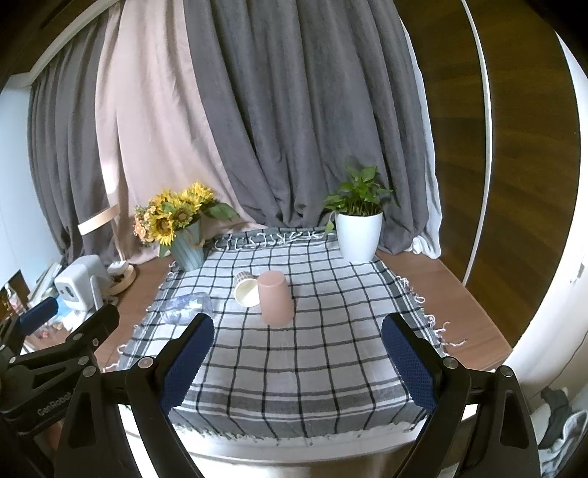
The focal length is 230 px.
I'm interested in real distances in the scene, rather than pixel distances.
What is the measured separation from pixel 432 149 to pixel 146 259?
3.716 ft

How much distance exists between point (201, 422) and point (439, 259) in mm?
766

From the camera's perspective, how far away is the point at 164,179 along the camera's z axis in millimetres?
669

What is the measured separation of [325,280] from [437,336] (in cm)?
32.3

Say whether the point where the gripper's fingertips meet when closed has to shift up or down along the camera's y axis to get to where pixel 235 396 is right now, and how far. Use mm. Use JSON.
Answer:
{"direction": "down", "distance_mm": 211}

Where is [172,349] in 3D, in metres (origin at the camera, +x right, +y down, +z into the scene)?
(-0.049, 0.039, 0.074)

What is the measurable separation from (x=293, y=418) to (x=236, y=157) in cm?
70.9

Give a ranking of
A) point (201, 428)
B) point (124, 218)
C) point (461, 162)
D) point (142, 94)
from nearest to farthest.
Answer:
1. point (201, 428)
2. point (461, 162)
3. point (142, 94)
4. point (124, 218)

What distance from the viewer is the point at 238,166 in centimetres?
69.1

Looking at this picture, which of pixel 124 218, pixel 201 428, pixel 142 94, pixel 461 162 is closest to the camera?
pixel 201 428

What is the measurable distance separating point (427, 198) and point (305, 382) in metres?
0.613

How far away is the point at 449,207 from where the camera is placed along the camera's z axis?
21.17 inches

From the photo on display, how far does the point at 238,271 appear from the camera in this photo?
0.679m

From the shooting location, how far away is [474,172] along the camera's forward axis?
40.2 centimetres

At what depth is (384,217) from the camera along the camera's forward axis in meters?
0.699

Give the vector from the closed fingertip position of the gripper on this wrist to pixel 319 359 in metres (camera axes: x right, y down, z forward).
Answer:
(0.041, 0.160, 0.256)

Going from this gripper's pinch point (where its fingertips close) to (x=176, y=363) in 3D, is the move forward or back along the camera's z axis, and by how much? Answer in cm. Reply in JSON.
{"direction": "back", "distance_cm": 6.0}

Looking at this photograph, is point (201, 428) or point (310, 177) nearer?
point (201, 428)

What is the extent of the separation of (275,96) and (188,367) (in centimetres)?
73.9

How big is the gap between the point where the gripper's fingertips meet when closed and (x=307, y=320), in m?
0.366

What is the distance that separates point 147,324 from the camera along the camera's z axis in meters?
0.481

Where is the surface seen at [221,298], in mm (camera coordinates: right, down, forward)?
(-200, 121, 567)

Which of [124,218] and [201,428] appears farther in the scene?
[124,218]

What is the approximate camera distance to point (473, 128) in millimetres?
356

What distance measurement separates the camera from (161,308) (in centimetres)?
53.6

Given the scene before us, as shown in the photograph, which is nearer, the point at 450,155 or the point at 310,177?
the point at 450,155

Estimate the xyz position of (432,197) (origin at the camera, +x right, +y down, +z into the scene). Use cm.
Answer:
(41.6, -17.0, 59.2)
